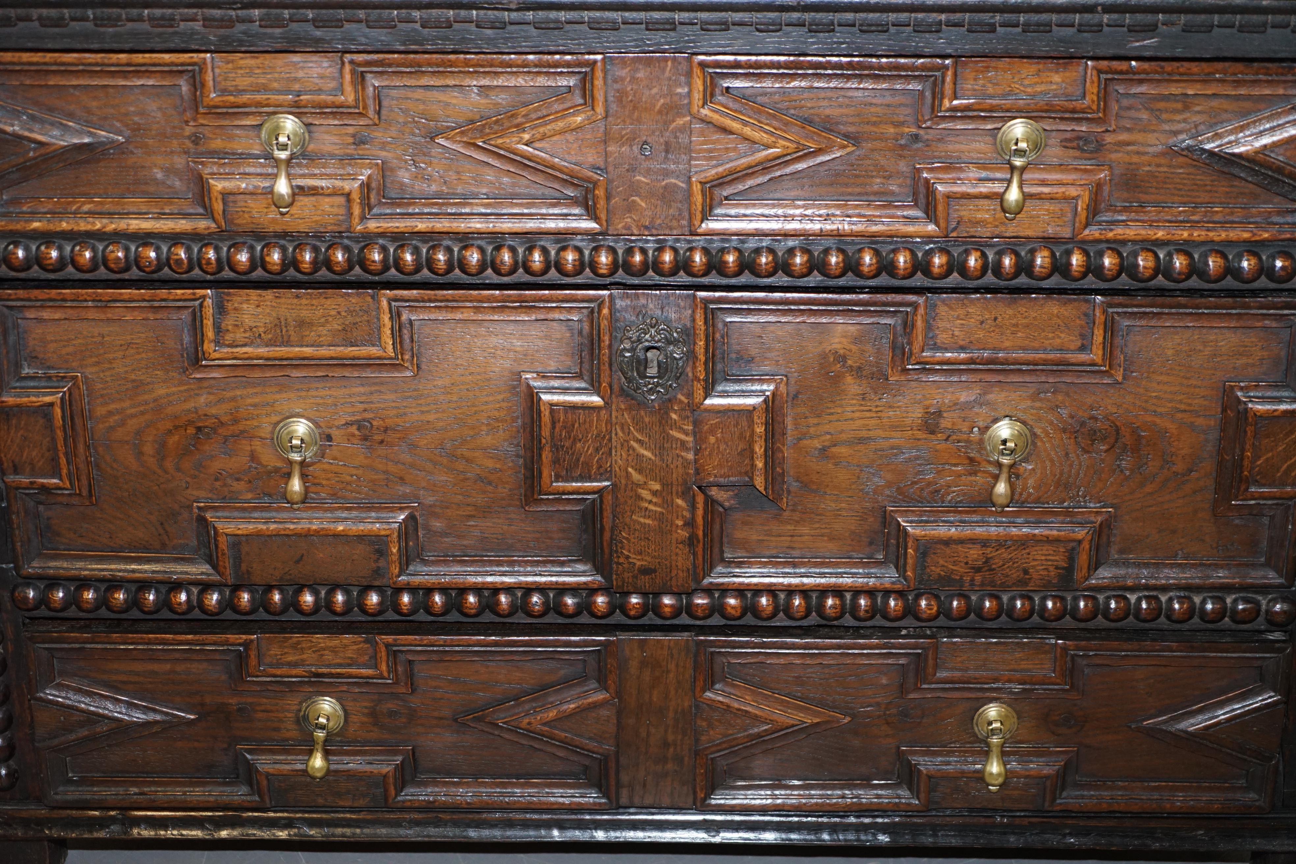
Question: What's the camera's distance to the ornate metal keyhole plate at [652, 358]?
(A) 0.5 metres
(B) 0.8 metres
(C) 1.3 metres
(D) 0.3 metres
Answer: (C) 1.3 metres

Question: Estimate the distance between the camera and the vertical central wood strip at [651, 460].
(A) 0.6 metres
(B) 3.0 metres
(C) 1.4 metres
Answer: (C) 1.4 metres

Question: Roughly how far is the point at [1185, 185] from the vertical central wood strip at [651, 460] in the actual scene?
(A) 0.4 metres
(B) 0.9 metres
(C) 0.2 metres
Answer: (A) 0.4 metres

Question: In this picture, how far from the camera is the point at [717, 396]?
(A) 0.7 metres
(B) 2.4 metres
(C) 4.5 metres
(D) 1.3 metres
Answer: (D) 1.3 metres

Question: The brass drop handle at [1017, 157] is how far from the camera?
(A) 2.8 metres
(B) 0.9 metres
(C) 1.3 metres
(D) 1.9 metres
Answer: (C) 1.3 metres

